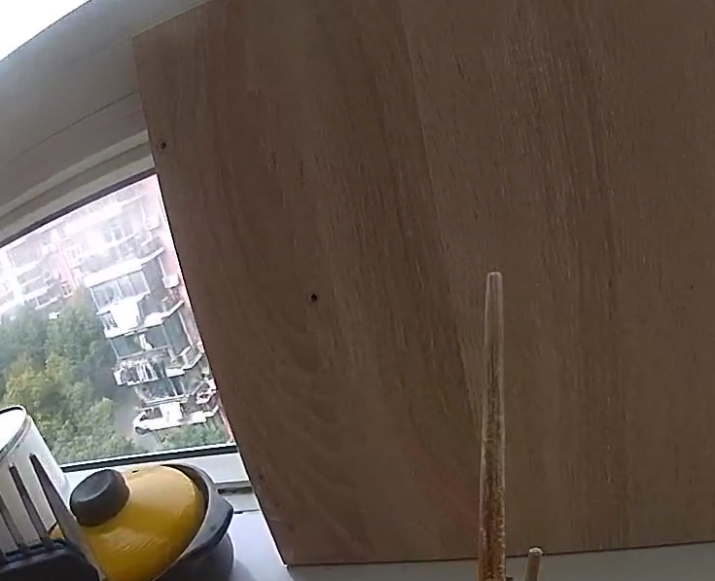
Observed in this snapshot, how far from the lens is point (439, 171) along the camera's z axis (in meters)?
0.33

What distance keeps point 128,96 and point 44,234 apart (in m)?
0.22

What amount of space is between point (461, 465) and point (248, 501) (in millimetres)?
250

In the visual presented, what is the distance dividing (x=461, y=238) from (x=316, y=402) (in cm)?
14.4

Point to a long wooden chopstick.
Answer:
(492, 414)

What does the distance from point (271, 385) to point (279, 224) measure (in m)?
0.11

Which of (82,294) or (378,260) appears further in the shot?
(82,294)

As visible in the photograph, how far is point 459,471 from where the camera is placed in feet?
1.24

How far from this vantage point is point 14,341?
62.4 cm

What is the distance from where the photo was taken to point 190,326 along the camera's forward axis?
0.56 metres

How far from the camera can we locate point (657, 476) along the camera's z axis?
0.34 m

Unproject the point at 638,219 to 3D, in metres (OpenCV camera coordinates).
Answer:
(0.150, -0.046, 0.305)

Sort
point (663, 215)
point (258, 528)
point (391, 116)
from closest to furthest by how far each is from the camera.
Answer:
point (663, 215) < point (391, 116) < point (258, 528)

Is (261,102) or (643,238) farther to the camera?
(261,102)

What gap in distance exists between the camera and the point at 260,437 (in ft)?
1.35

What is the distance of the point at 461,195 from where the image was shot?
33.1 cm

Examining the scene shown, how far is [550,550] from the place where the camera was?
1.228 feet

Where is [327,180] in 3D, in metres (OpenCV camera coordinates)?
(-0.019, -0.065, 0.351)
